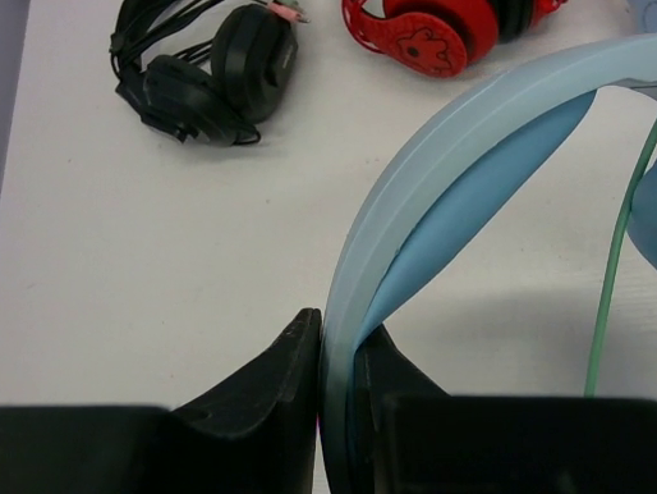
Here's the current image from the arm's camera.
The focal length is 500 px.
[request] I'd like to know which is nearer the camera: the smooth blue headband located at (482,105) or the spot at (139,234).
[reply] smooth blue headband located at (482,105)
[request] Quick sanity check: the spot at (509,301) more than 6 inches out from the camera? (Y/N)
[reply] Y.
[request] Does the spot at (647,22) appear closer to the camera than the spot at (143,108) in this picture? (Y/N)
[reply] Y.
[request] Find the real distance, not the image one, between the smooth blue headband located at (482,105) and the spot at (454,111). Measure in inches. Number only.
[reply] 0.3
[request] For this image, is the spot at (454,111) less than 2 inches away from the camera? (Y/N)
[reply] N.
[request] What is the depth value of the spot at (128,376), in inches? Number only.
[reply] 16.1
